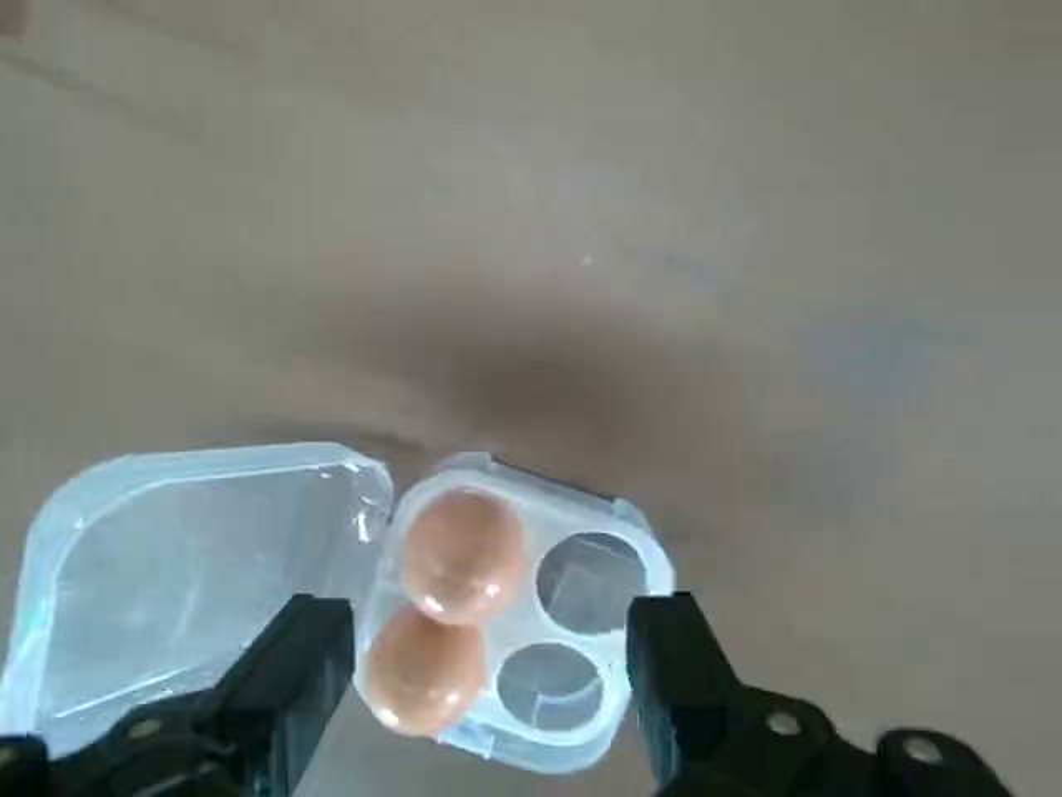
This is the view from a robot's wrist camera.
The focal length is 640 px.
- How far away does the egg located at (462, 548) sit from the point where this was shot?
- roughly 20.6 centimeters
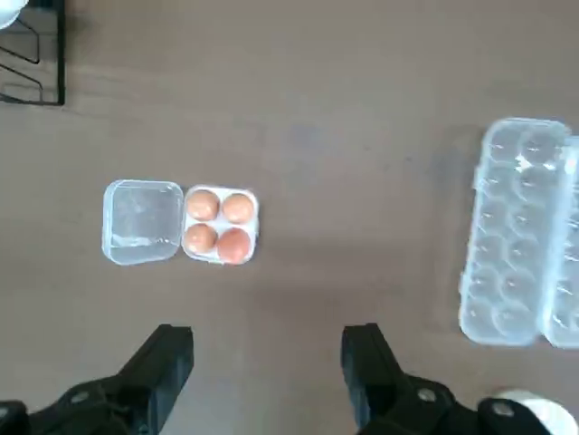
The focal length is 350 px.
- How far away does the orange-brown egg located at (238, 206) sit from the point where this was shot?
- roughly 46.5 centimeters
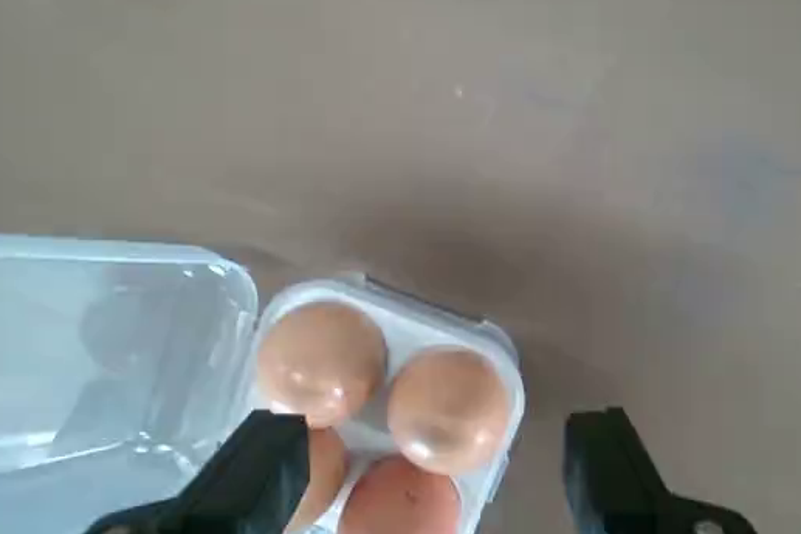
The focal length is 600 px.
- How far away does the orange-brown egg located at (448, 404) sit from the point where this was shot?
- roughly 20.5 centimeters
